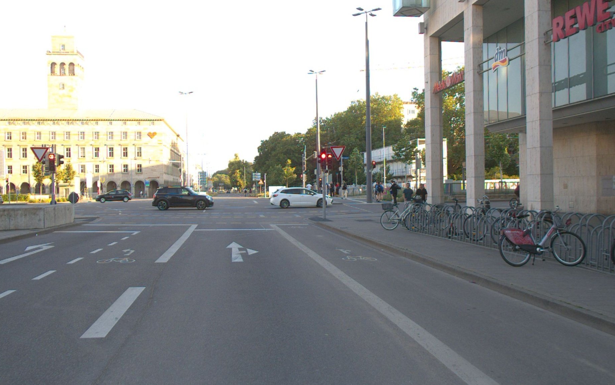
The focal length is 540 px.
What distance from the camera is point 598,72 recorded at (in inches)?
818

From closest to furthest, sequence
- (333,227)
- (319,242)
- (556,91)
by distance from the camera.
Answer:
(319,242), (333,227), (556,91)

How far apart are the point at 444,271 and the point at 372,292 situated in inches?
107

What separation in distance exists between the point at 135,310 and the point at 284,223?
18.8m

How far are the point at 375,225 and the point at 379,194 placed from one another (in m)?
21.9

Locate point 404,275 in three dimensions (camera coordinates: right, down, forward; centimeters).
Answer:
(179, 146, 999)

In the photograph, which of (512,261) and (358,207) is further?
(358,207)

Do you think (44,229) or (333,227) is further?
(333,227)

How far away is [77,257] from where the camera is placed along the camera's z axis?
486 inches

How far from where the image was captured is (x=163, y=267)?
427 inches

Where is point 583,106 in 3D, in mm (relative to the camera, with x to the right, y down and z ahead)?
(11324, -3380, 22153)

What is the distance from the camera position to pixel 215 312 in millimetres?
6952

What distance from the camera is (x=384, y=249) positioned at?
47.1 ft

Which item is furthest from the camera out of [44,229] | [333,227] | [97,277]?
[333,227]

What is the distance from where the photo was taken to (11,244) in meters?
15.7

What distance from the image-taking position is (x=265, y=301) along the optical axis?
757 centimetres

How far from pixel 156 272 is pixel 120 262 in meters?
1.77

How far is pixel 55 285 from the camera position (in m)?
8.69

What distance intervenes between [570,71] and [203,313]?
2083cm

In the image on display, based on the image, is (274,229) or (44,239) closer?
(44,239)

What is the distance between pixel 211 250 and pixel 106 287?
5523 millimetres

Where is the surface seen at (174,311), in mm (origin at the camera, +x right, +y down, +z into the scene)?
(-1704, 1452, 6941)

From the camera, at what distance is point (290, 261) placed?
1177cm
